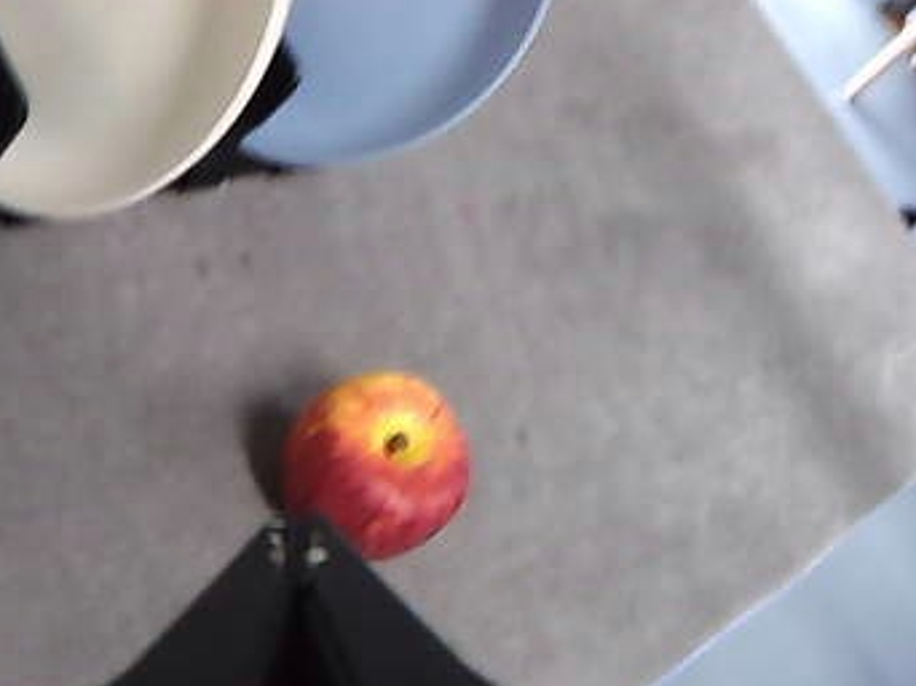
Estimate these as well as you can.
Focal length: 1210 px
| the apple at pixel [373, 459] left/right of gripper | Right. |
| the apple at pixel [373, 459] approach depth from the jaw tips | 29.2 centimeters. |
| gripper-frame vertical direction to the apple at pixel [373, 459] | Down. |
